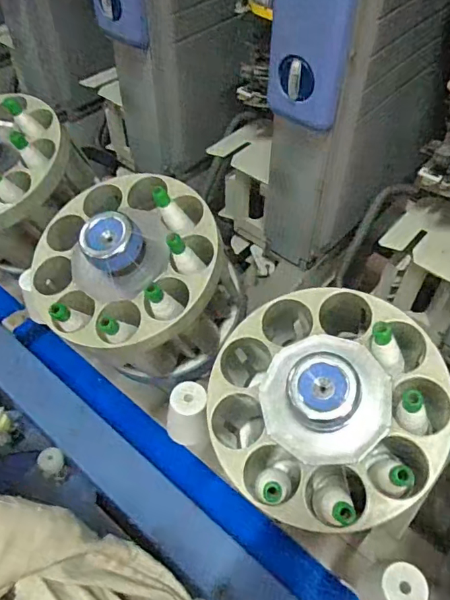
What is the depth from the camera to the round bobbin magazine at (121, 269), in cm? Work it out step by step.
Edge pixels: (22, 274), (222, 272)
Actual span across the line of sight: about 26.1 cm
Span in the image = sqrt((222 - 22)^2 + (274 - 272)^2) = 200 px
Focal length: about 490 px
Distance = focal length * actual span / span in the image = 490 * 26.1 / 200 = 63.9 cm
